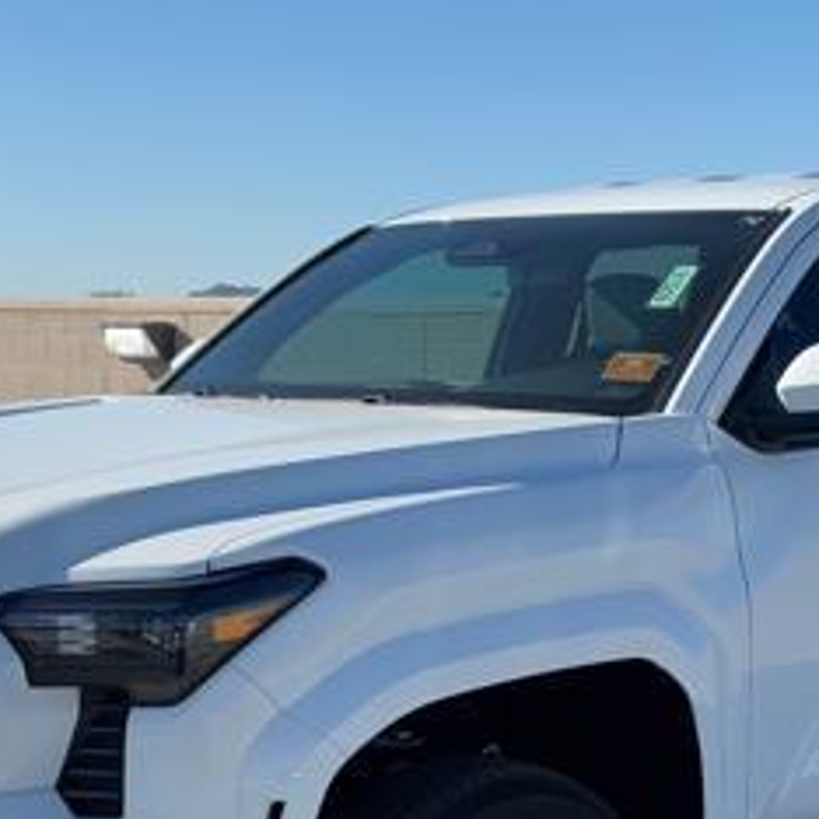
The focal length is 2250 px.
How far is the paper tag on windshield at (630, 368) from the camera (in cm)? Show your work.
Opposite edges: (602, 368), (665, 368)
Physical span: about 13.1 cm
Apparent span = 665 - 602 = 63 px
Depth = focal length * physical span / apparent span = 2250 * 13.1 / 63 = 467.9 cm
